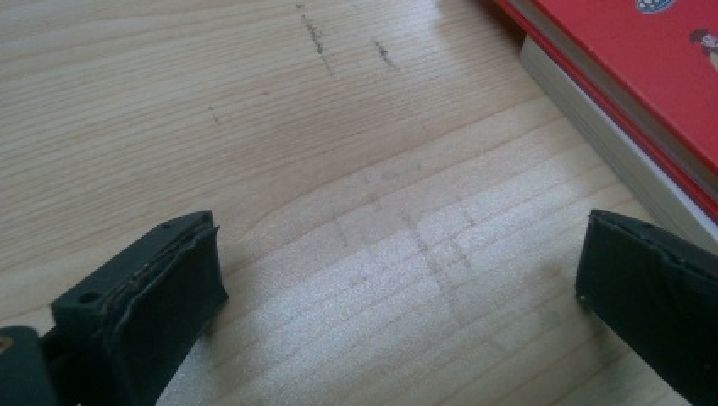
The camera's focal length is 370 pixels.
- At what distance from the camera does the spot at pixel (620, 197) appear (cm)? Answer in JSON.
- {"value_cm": 10.9}
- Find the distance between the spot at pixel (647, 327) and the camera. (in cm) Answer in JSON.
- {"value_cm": 6.9}
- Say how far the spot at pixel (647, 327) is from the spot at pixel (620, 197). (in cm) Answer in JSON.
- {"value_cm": 5.3}
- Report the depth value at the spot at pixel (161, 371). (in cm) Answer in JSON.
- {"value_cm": 6.6}
